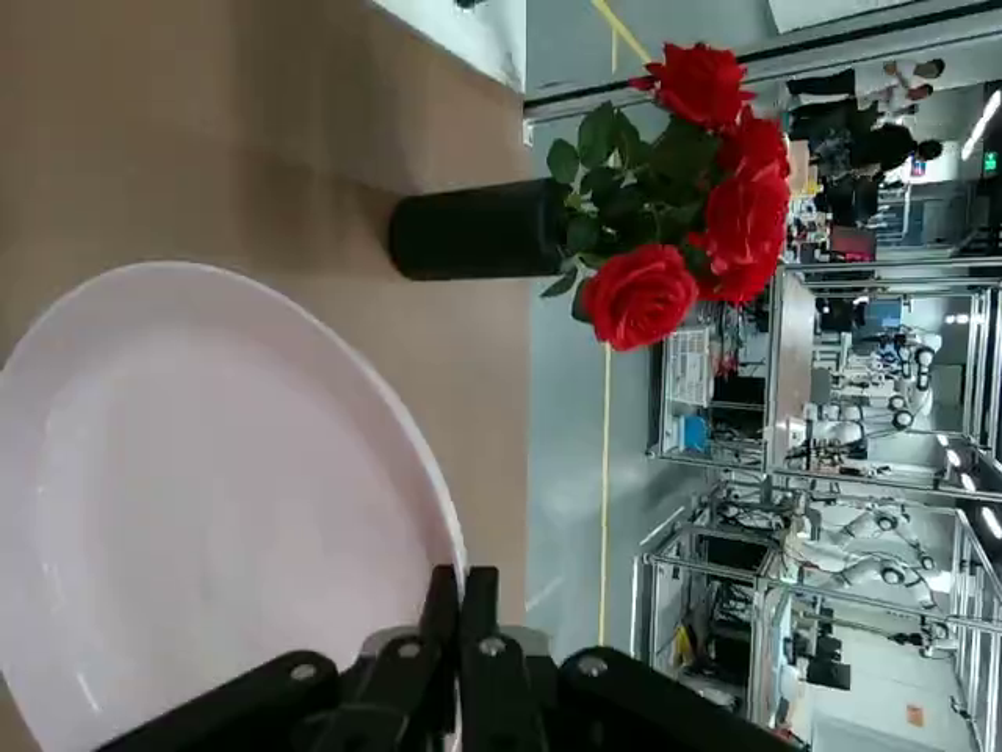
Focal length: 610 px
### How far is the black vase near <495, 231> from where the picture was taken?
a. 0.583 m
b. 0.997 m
a

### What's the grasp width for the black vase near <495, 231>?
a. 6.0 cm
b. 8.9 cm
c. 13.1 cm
b

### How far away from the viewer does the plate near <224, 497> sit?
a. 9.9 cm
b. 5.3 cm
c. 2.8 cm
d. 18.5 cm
d

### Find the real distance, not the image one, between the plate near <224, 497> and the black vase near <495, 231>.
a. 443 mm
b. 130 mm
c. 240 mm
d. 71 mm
a

